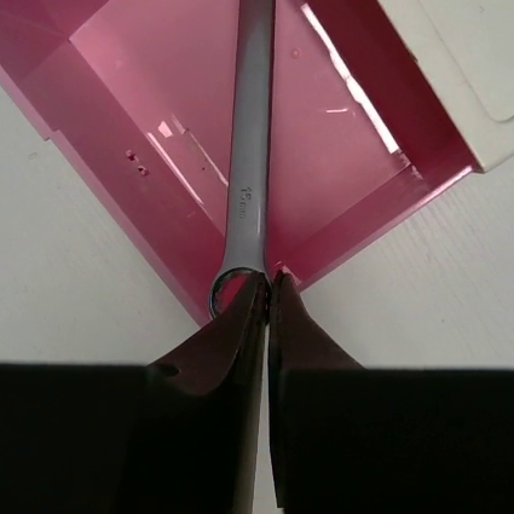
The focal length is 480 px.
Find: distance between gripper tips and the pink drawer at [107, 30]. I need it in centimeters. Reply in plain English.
The separation between the fingertips and the pink drawer measures 14.9 cm.
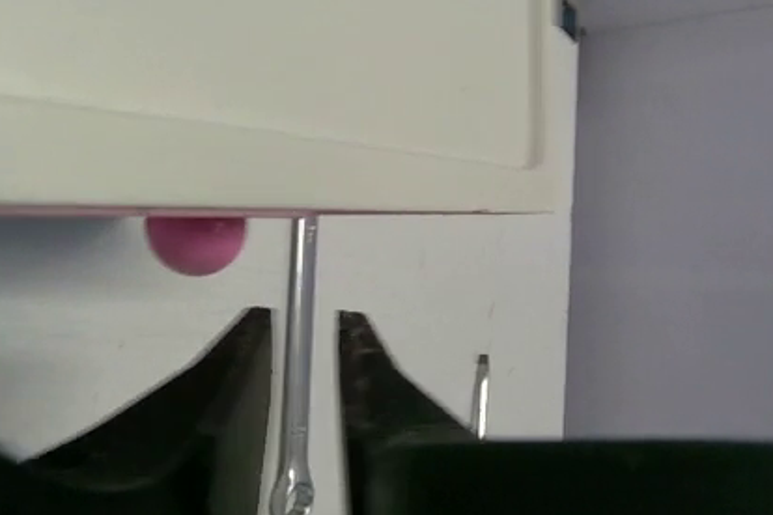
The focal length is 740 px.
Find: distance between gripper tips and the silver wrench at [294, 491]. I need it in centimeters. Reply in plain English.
The separation between the fingertips and the silver wrench at [294, 491] measures 22.3 cm.
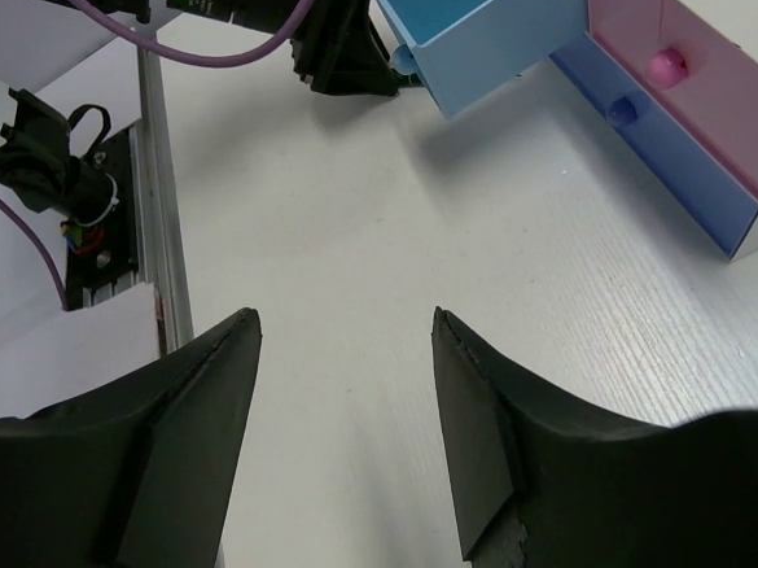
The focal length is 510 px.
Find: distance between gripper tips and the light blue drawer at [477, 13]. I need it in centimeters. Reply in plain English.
The separation between the fingertips and the light blue drawer at [477, 13] measures 21.3 cm.
